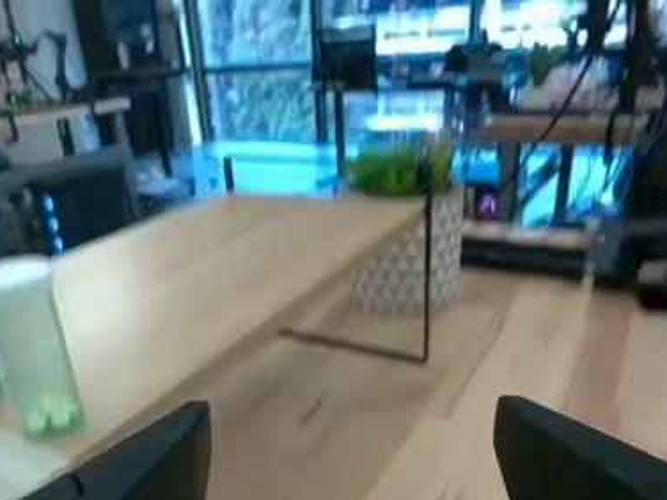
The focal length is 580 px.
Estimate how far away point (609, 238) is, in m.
0.706
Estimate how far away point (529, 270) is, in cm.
70.0
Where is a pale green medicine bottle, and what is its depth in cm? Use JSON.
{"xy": [11, 282], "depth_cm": 19.0}
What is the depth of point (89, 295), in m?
0.339
